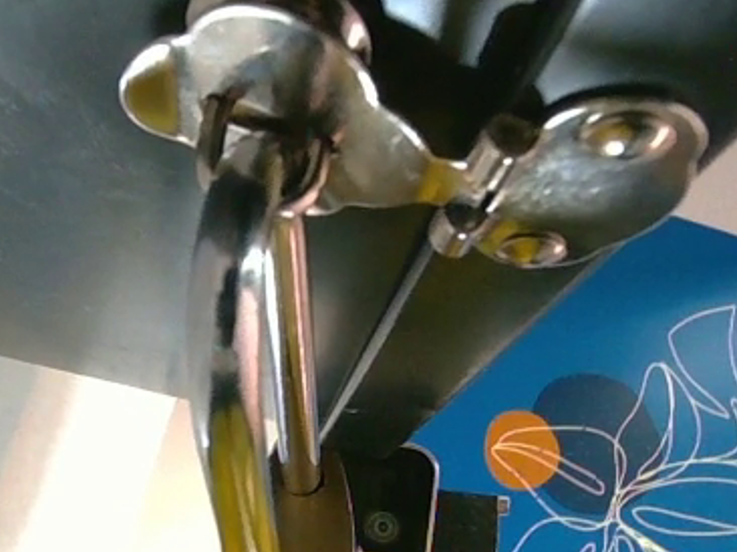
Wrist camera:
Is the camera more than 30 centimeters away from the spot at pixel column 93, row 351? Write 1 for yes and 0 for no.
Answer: 0
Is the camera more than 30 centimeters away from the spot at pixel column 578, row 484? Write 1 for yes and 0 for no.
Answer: 1
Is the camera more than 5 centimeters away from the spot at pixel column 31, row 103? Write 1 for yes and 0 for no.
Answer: 1
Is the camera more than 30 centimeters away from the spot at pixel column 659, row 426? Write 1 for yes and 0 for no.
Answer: 1
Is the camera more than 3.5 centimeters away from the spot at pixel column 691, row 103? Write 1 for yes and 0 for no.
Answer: 1
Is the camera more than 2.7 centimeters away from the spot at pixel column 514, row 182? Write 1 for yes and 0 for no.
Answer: 1
